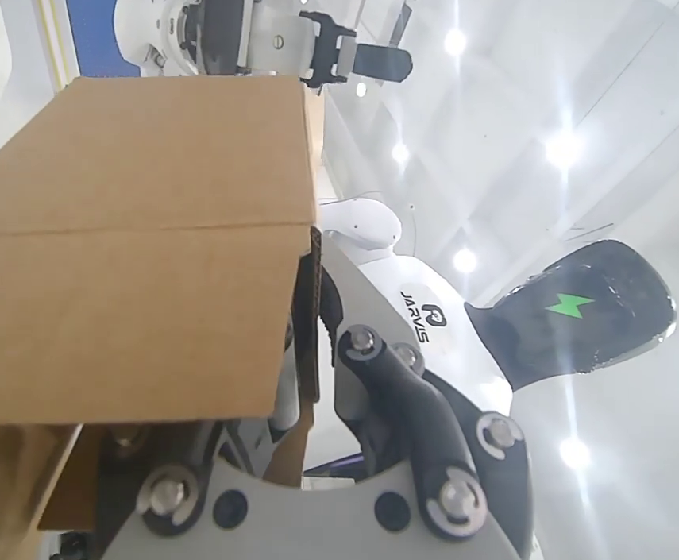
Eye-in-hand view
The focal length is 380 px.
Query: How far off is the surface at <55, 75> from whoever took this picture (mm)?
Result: 2413 mm.
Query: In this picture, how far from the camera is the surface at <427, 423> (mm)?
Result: 73 mm.
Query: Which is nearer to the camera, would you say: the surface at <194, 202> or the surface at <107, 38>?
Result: The surface at <194, 202>.
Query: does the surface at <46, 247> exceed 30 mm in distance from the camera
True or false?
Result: True.
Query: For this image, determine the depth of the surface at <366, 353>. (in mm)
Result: 87 mm.
